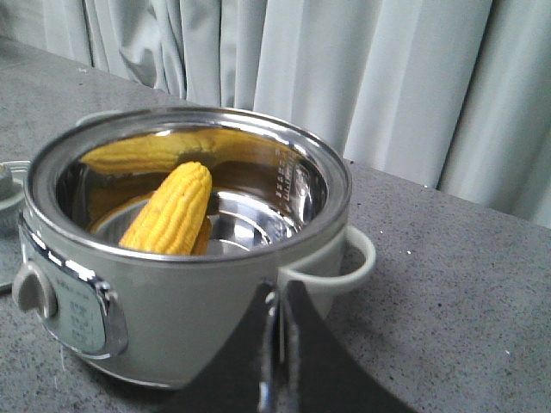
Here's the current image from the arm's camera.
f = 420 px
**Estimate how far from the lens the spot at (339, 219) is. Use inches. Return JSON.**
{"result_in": 11.2}

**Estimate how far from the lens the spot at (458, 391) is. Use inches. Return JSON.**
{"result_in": 13.0}

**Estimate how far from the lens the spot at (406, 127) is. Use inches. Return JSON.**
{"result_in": 23.0}

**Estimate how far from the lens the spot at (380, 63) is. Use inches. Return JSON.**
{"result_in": 22.5}

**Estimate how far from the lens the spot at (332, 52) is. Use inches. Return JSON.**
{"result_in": 24.3}

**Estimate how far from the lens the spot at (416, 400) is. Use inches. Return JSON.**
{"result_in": 12.6}

